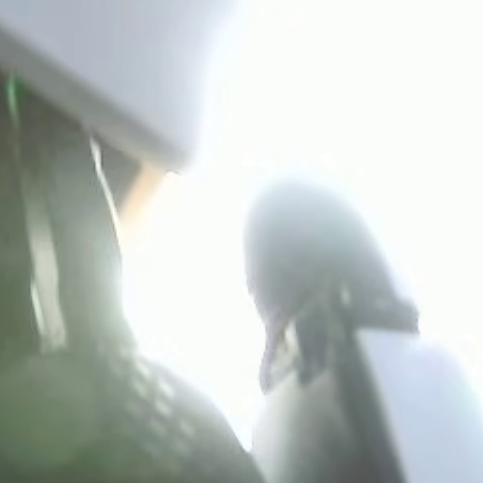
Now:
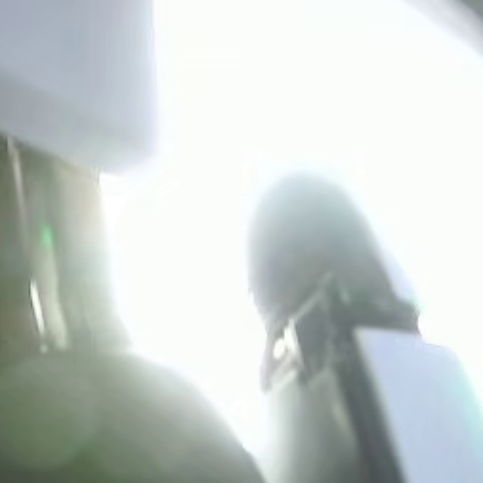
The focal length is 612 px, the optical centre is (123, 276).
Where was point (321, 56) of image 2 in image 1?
out of view
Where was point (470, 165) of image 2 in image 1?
out of view
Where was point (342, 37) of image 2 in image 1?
out of view
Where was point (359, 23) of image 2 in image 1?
out of view
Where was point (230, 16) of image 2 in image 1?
out of view
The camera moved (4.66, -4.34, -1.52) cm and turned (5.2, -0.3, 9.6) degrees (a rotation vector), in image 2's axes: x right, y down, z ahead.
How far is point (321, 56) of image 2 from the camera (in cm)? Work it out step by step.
Same point in image 1: out of view, so can't triangulate
Depth by eye ~ 55.0 cm
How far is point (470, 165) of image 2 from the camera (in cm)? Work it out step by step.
Same point in image 1: out of view, so can't triangulate
Depth by eye ~ 58.3 cm
